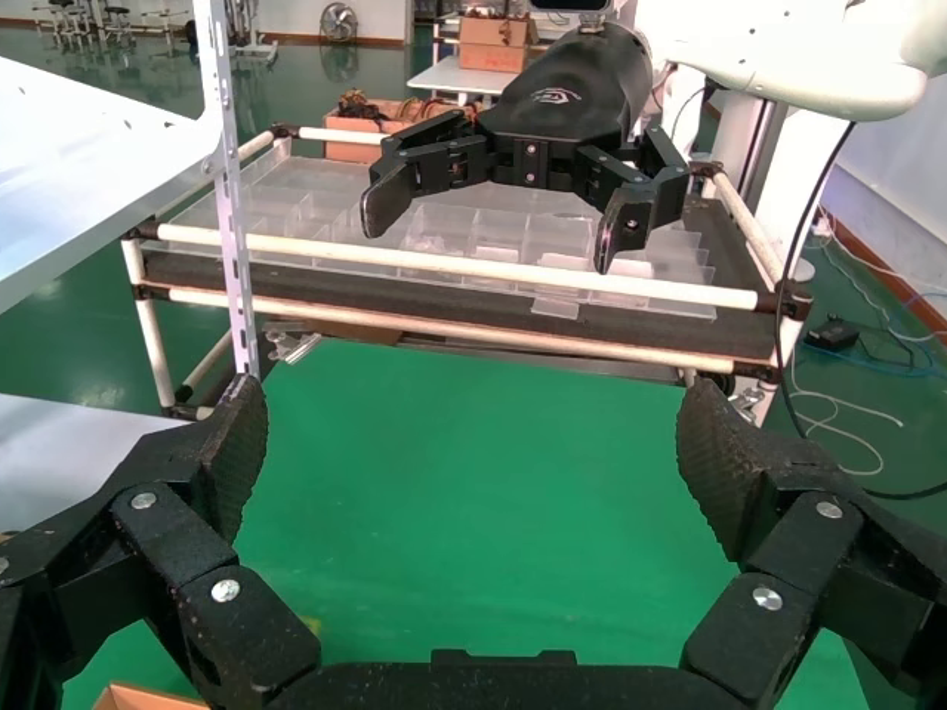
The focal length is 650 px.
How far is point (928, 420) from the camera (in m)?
2.082
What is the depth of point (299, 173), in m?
1.398
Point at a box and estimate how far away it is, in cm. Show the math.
Location: (497, 40)
Opposite edges: (460, 45), (530, 45)
Size in pixels = 530 - 460 = 70 px
Actual size ≈ 36.4 cm
Distance = focal length * actual size / size in pixels = 650 * 36.4 / 70 = 338.0 cm
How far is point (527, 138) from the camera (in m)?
0.308
